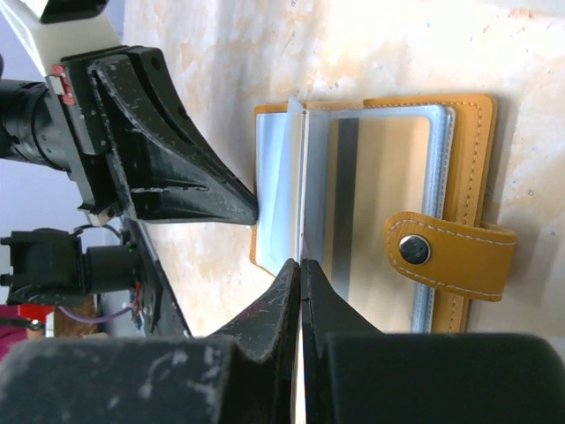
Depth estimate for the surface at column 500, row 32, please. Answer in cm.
11.7 cm
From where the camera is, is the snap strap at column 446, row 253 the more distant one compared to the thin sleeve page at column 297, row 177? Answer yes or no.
No
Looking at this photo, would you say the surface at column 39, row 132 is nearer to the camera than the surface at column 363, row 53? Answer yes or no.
No
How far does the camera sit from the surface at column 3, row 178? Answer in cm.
70.5 cm
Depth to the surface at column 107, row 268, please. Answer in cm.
50.2 cm
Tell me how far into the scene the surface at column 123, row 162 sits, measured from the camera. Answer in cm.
23.6 cm
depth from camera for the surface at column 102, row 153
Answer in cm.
23.1 cm
